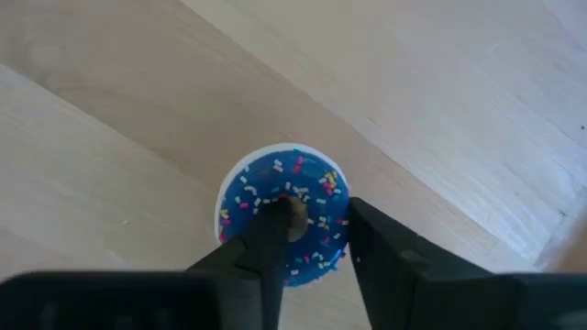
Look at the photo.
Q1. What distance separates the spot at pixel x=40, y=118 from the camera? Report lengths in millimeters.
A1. 93 millimeters

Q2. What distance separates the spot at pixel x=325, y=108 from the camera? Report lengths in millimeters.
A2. 112 millimeters

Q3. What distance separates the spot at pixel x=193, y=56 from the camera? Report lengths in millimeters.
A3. 100 millimeters

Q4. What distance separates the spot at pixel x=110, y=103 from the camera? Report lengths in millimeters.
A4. 96 millimeters

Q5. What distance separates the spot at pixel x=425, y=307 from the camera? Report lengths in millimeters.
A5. 55 millimeters

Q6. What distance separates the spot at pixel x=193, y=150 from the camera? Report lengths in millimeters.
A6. 104 millimeters

